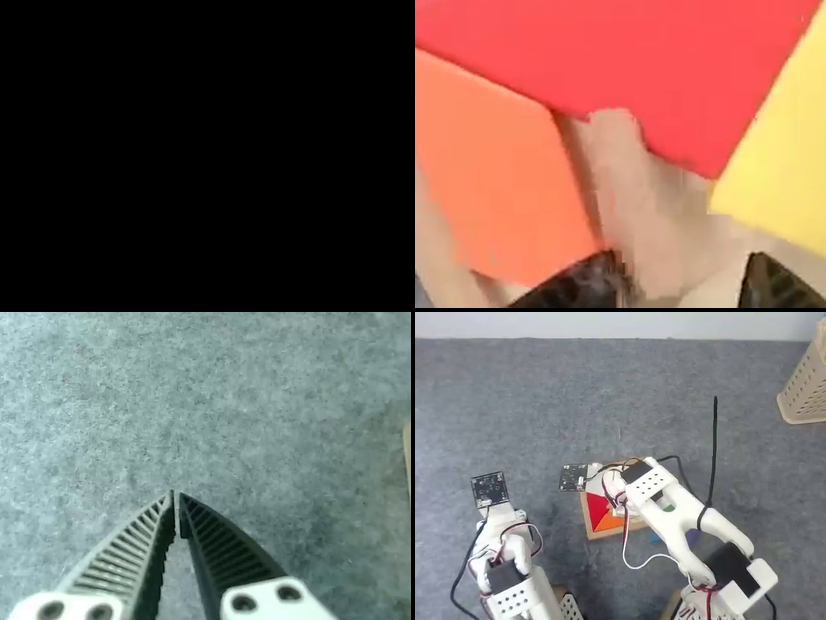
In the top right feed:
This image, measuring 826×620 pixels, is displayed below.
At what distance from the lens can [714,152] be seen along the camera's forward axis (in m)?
0.13

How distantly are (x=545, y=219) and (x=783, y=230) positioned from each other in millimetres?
49

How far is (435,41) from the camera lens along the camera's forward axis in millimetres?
120

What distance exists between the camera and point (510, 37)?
12.0 cm

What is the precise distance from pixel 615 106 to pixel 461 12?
31mm

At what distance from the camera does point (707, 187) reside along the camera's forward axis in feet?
0.46

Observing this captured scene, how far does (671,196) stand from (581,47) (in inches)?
1.45

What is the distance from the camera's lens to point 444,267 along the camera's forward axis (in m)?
0.14

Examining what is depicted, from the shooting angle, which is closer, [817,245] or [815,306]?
[815,306]

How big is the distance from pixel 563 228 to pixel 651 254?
1.9cm

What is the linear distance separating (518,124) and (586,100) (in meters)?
0.01

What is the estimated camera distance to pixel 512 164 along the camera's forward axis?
0.13m

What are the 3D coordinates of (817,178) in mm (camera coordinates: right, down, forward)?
(40, 5, 138)

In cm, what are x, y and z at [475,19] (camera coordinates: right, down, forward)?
(-2.5, -2.3, 11.9)

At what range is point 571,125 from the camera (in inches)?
5.11

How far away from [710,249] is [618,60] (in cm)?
4.8

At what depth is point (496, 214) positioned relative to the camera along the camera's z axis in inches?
5.21

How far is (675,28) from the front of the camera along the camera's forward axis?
0.402 ft

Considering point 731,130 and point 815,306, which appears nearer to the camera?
point 815,306

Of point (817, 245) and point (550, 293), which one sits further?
point (817, 245)

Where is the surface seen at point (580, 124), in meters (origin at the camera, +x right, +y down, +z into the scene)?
(-0.008, -0.006, 0.130)
